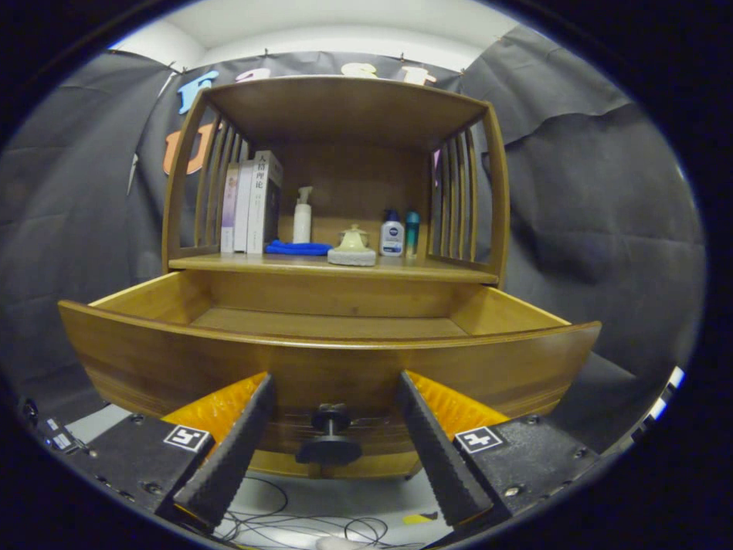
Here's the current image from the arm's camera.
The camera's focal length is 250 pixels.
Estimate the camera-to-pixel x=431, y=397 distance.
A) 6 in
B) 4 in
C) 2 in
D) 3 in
B
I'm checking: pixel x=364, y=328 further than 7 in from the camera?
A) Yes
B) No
A
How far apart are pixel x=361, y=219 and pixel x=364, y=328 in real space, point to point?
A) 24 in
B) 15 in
B
